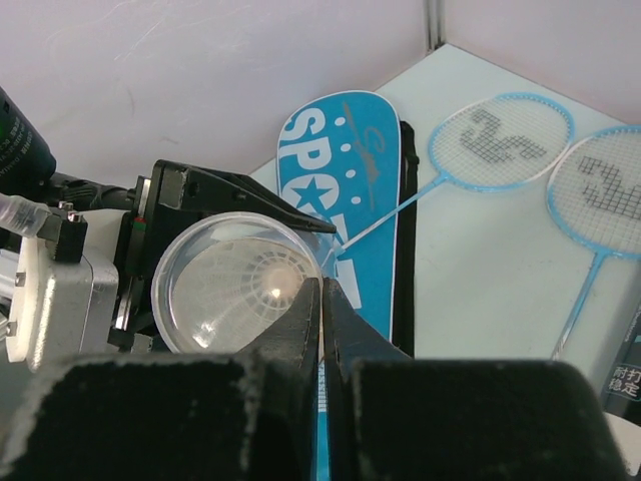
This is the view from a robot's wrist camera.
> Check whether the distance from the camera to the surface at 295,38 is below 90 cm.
yes
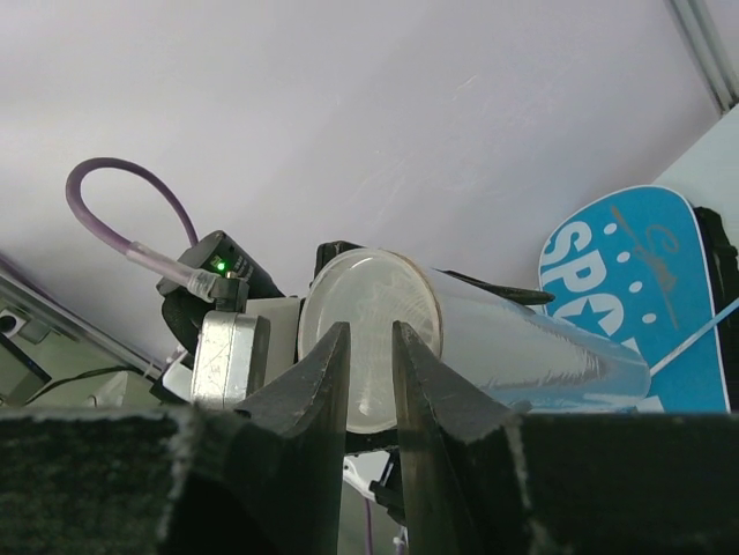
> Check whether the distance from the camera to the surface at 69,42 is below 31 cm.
no
